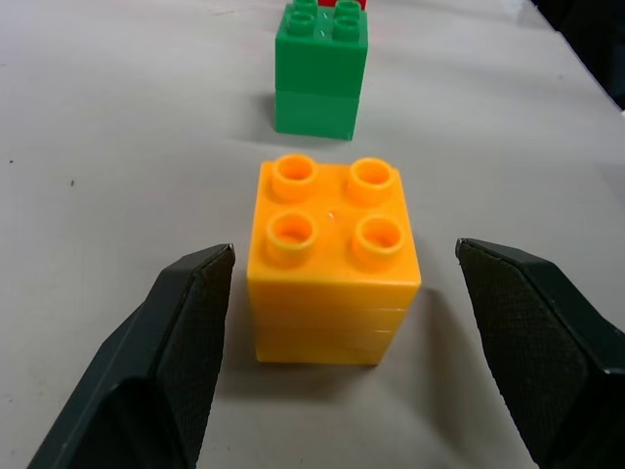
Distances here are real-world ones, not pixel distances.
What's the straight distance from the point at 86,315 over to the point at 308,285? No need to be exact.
6 cm
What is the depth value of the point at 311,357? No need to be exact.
9 cm
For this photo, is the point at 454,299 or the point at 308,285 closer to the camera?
the point at 308,285
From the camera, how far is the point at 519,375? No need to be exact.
8 cm
